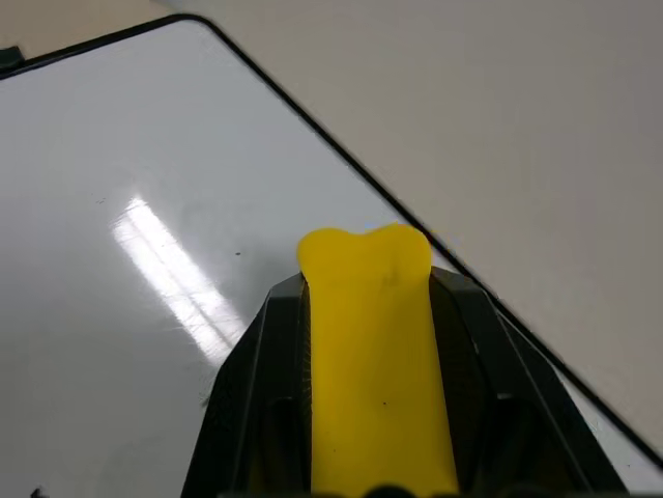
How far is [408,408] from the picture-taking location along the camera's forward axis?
0.079 meters

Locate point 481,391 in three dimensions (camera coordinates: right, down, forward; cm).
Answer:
(2.4, 2.2, 6.4)

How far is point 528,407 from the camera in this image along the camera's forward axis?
61 mm

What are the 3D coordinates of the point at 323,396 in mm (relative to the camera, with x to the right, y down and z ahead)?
(0, 29, 81)

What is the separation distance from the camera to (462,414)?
70 mm

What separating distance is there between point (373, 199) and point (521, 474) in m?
0.088

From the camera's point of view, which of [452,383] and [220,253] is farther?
[220,253]

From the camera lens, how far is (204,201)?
0.422 ft

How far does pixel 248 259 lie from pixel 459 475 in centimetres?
7.8

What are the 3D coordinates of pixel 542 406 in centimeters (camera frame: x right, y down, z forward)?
(3.2, 2.3, 6.0)

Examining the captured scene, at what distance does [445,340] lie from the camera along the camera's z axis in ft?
0.261

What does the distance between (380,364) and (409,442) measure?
0.61 inches

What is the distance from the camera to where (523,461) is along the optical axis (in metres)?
0.062

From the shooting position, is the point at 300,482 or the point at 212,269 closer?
the point at 300,482

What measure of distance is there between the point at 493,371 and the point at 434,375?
0.020 metres

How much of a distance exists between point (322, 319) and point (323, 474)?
3.0cm

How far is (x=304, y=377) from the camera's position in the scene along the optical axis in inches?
2.57

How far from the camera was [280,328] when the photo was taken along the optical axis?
0.238 ft

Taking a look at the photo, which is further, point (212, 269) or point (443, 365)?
point (212, 269)

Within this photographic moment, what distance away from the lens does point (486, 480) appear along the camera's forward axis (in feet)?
0.214
